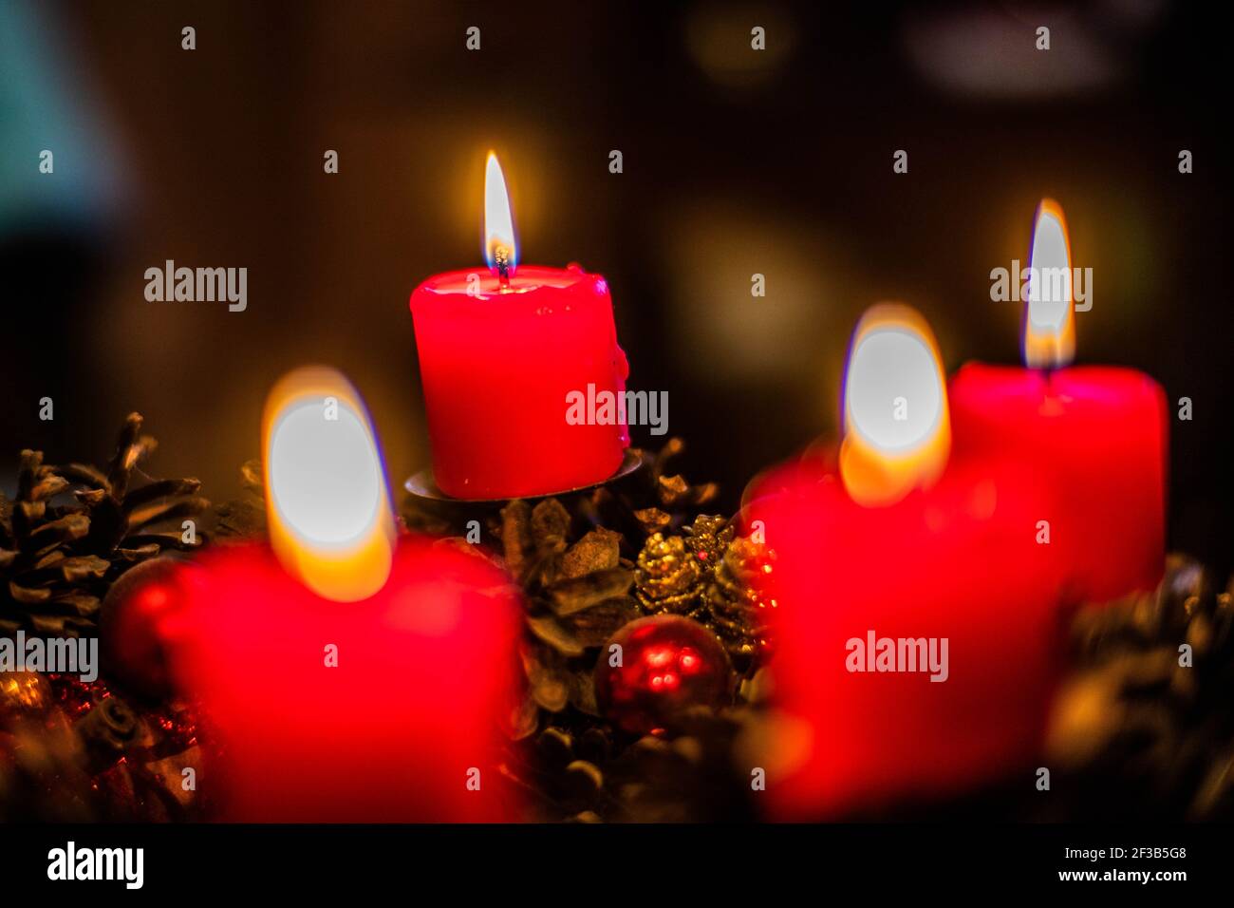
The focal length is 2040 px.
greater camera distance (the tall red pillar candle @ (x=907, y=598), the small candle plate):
The small candle plate
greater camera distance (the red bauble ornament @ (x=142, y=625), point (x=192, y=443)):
Point (x=192, y=443)
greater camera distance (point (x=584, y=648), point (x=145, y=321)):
Point (x=145, y=321)
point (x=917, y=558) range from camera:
43.8 cm
